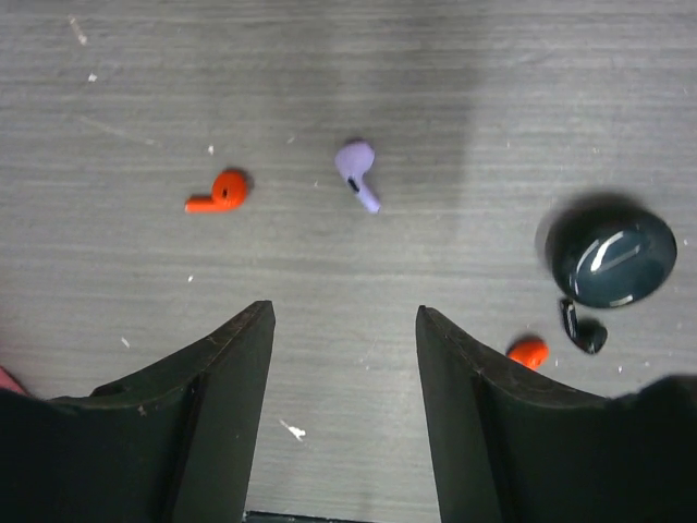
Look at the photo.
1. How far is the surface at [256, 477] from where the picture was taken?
Roughly 0.312 meters.
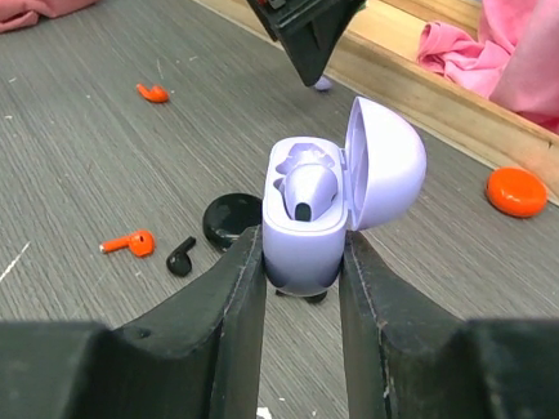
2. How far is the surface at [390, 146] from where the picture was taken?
Roughly 0.115 meters.
